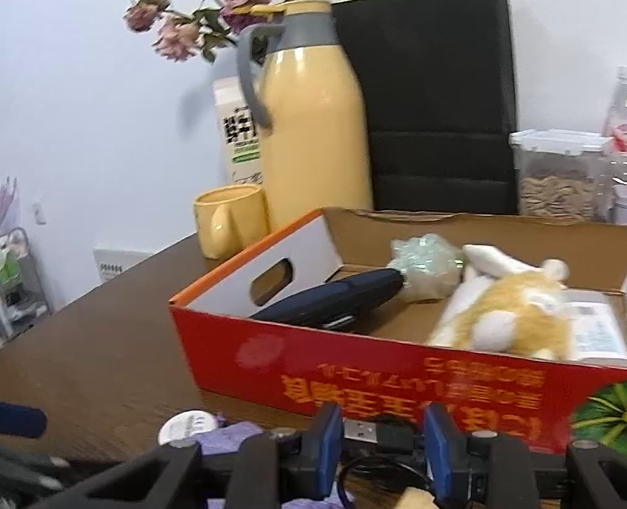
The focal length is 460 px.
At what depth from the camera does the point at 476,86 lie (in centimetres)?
53.2

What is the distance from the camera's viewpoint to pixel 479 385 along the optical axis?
211 millimetres

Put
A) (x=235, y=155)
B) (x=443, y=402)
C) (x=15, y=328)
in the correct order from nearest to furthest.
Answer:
1. (x=443, y=402)
2. (x=235, y=155)
3. (x=15, y=328)

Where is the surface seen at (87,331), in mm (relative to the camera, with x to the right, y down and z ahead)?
(-250, 77, 460)

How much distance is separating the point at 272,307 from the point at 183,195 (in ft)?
2.673

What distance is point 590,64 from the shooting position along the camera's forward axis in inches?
20.85

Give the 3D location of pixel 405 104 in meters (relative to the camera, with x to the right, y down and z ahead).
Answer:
(0.120, -0.206, 0.600)

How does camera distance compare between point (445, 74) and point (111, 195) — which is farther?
point (111, 195)

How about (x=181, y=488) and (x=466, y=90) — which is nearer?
(x=181, y=488)

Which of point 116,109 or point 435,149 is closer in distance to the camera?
point 435,149

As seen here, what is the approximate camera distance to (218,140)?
94.5 centimetres

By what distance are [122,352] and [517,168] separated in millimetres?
494

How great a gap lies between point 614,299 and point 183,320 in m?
0.363

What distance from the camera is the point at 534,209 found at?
1.746ft

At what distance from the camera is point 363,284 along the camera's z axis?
1.122ft

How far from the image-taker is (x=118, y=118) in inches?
43.23

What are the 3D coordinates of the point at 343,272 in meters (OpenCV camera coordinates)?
(0.032, 0.019, 0.492)

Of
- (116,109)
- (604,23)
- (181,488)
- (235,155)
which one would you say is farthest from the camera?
(116,109)

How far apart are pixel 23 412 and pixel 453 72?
57.2cm

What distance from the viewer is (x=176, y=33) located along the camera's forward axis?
0.606 m

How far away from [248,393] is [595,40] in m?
0.625

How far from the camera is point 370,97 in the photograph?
2.060 ft

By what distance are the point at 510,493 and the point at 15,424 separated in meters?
0.256
